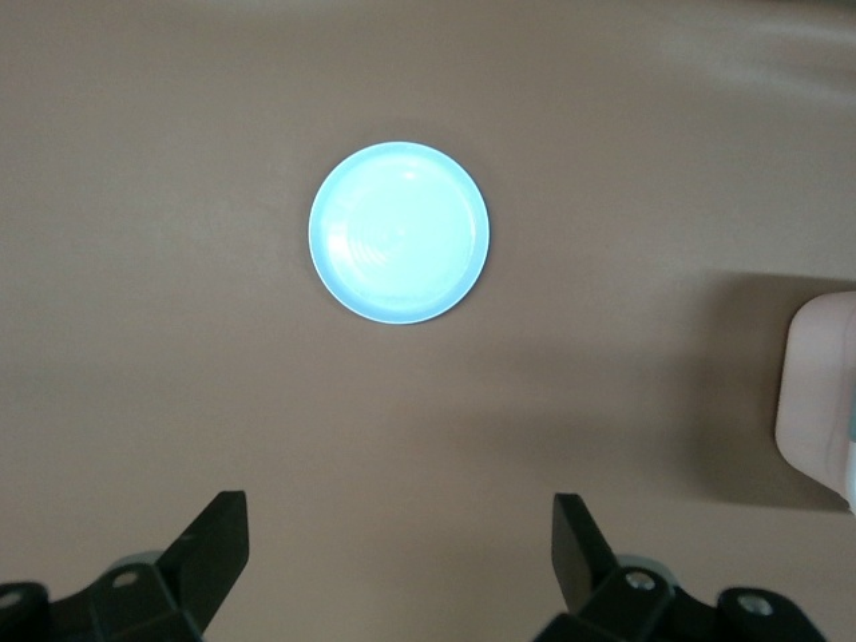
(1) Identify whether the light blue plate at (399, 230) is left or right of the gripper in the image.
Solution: left
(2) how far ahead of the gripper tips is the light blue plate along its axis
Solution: Roughly 0.388 m.
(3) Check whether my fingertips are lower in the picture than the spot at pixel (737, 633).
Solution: No.
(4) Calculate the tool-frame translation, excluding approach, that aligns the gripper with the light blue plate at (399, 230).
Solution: Left by 0.025 m / up by 0.129 m.
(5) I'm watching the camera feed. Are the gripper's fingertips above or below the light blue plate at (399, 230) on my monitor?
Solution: Below.
